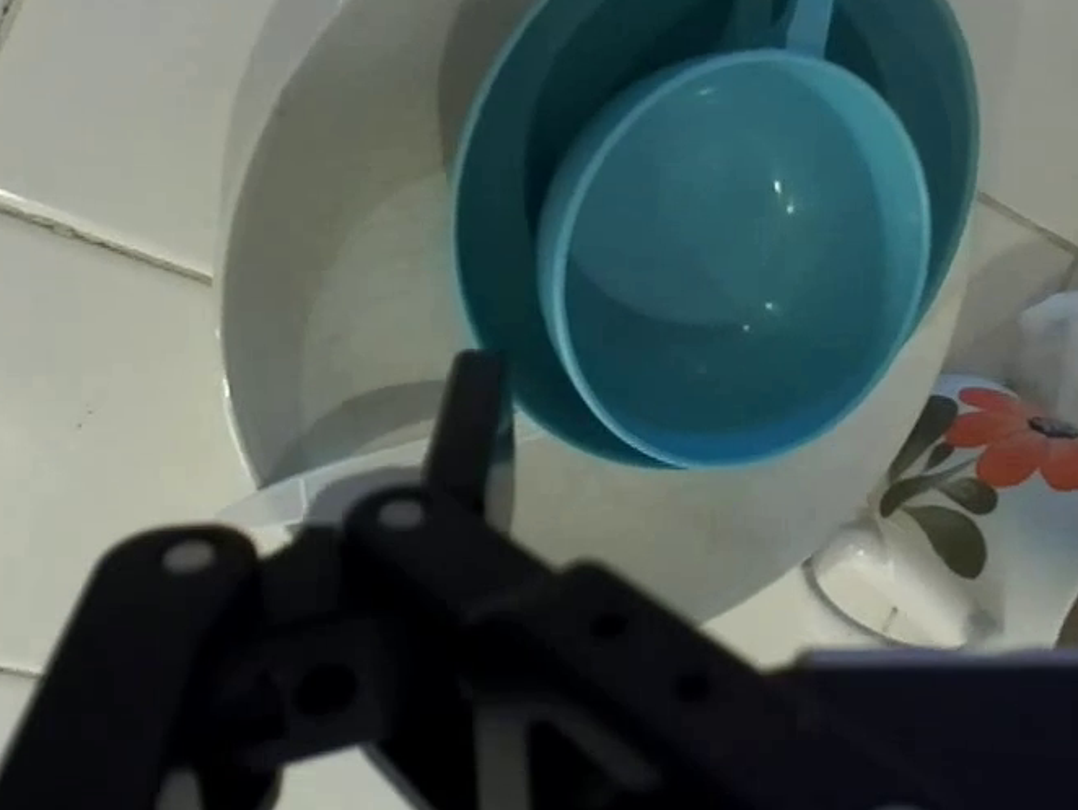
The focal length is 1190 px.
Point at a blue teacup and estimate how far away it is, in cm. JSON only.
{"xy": [731, 271], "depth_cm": 32.1}
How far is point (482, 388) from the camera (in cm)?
14.3
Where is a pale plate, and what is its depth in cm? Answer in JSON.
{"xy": [350, 263], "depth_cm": 29.4}
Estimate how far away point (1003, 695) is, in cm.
9.2
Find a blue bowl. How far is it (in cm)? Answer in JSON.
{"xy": [617, 35], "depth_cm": 28.5}
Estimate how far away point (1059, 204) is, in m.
0.415
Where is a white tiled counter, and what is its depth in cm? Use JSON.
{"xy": [23, 427], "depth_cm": 28.6}
